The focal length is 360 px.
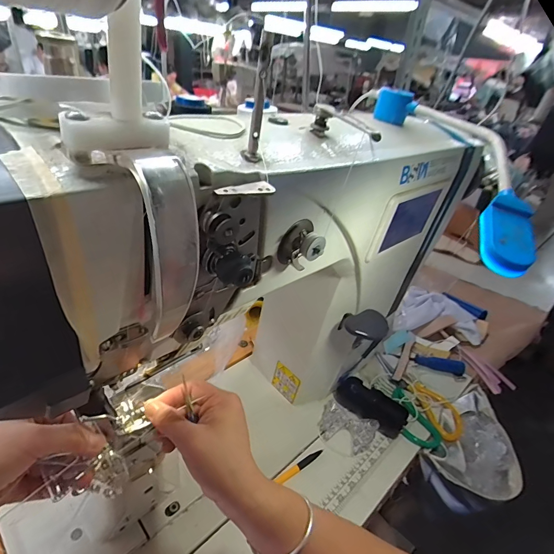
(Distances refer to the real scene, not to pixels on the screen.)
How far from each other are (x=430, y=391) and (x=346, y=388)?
142 mm

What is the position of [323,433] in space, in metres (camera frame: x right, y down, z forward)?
(0.068, 0.231, 0.535)

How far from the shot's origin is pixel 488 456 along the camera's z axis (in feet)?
1.86

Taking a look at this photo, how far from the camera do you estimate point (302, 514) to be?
311 millimetres

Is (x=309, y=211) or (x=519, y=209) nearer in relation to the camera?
(x=519, y=209)

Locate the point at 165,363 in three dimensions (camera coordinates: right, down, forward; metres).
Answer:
(-0.093, 0.072, 0.302)

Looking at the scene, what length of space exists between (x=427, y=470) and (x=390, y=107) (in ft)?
1.66

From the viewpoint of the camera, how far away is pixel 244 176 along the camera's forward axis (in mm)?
225

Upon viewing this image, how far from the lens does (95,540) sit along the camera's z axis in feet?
1.26

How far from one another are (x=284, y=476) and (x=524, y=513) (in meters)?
1.12

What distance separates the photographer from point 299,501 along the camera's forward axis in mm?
319

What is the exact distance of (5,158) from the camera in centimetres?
15.6

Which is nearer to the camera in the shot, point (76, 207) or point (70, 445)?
point (76, 207)

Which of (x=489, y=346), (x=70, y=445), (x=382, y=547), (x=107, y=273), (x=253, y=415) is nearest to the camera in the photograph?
(x=107, y=273)

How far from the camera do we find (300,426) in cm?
54.8

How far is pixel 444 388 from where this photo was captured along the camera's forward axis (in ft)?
2.10

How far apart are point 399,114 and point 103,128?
12.79 inches

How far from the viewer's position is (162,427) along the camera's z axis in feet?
0.99

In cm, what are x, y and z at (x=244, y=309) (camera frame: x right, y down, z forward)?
(-2.9, 2.9, 31.8)

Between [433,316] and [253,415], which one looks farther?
[433,316]

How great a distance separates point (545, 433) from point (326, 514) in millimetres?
1536

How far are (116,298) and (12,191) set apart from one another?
75 millimetres

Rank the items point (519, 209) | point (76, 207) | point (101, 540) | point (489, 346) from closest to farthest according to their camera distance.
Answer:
point (76, 207), point (519, 209), point (101, 540), point (489, 346)
